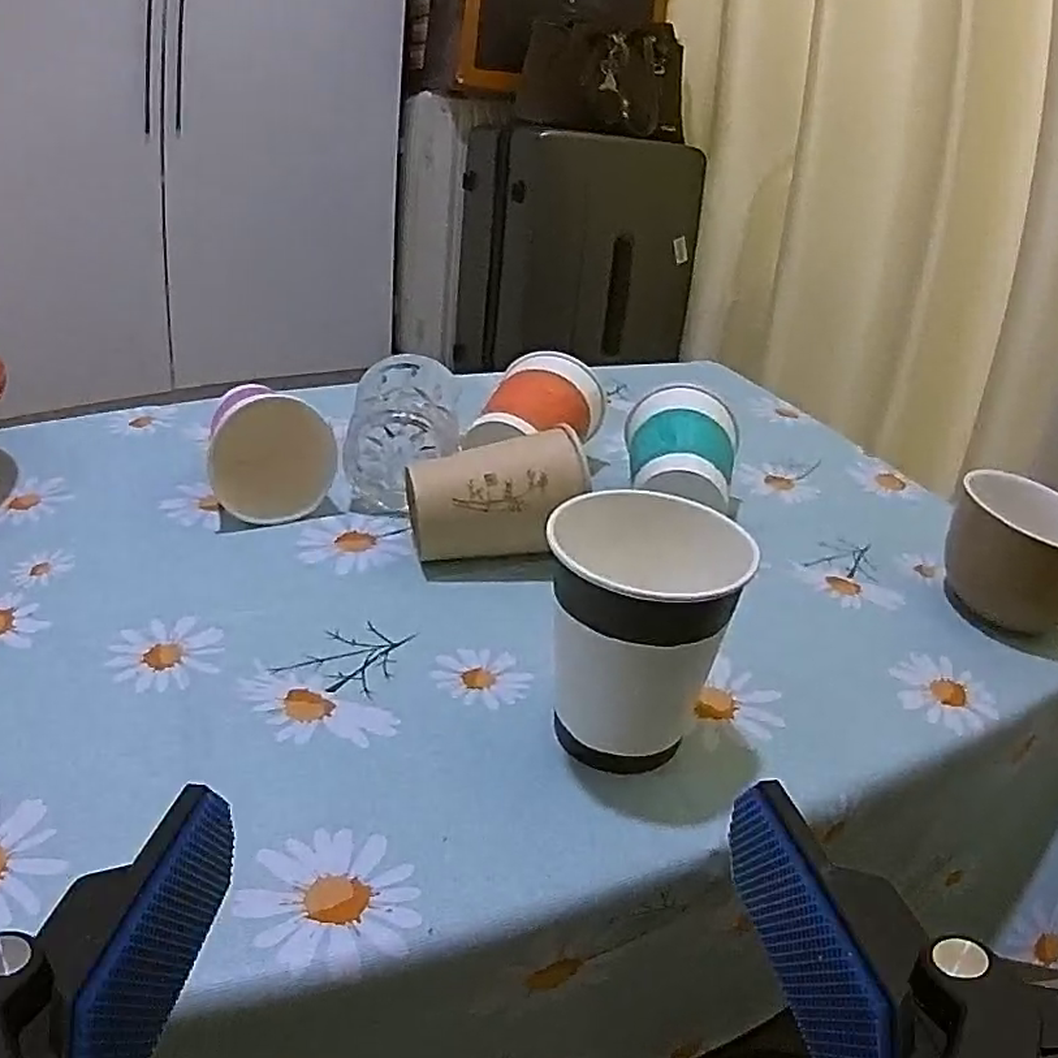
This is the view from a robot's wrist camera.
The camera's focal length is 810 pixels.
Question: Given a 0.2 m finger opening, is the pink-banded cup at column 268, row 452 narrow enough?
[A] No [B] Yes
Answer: [B] Yes

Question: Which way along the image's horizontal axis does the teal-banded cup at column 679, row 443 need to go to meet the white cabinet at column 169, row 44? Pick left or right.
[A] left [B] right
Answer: [A] left

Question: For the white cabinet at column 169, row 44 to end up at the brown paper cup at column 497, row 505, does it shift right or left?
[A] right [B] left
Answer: [A] right

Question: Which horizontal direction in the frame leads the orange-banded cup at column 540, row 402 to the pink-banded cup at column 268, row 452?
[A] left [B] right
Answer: [A] left

